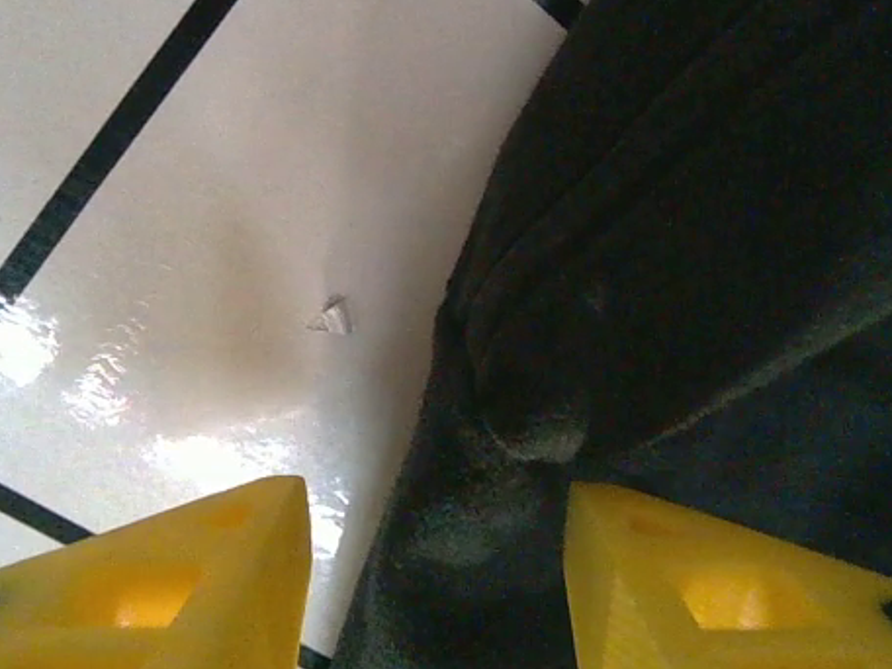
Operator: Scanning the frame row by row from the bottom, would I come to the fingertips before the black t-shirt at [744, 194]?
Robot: Yes.
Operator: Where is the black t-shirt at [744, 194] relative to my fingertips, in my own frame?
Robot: 3.7 cm to the right, 3.5 cm up and 1.7 cm forward.
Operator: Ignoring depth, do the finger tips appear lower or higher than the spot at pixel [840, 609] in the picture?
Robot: Higher.
